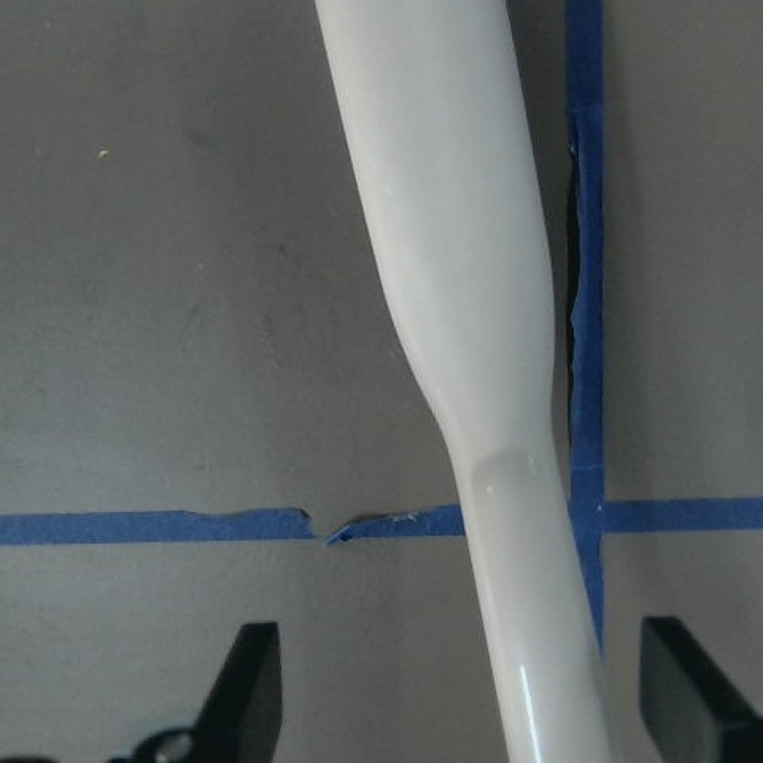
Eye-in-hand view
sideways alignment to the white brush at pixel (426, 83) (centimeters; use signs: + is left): 0.7
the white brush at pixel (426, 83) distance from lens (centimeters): 15.2
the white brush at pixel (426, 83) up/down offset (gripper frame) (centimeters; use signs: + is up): 12.0
